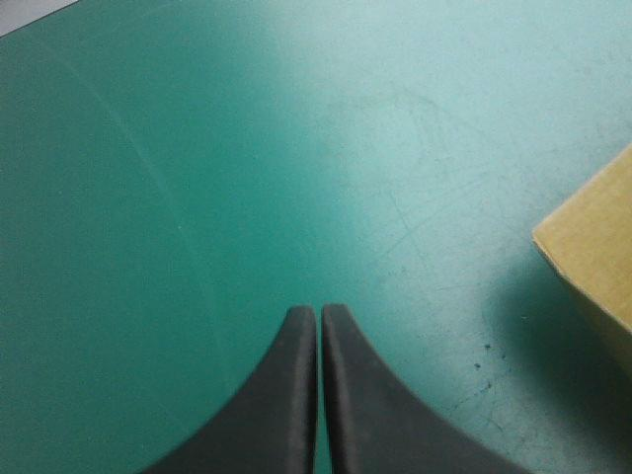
Question: Please determine how far apart the bare teal-green cover at 198,148 and the spot at 352,51 are.
Answer: 5.8 inches

Question: Estimate how far from the lens the bare teal-green cover at 198,148 is.
Answer: 15.5 inches

Question: is the spot at 365,345 more distant from the lens than the spot at 368,89
Write 1 for yes and 0 for no.
Answer: 0

Question: distance from the spot at 460,390 to the spot at 392,50?
Answer: 10.2 inches

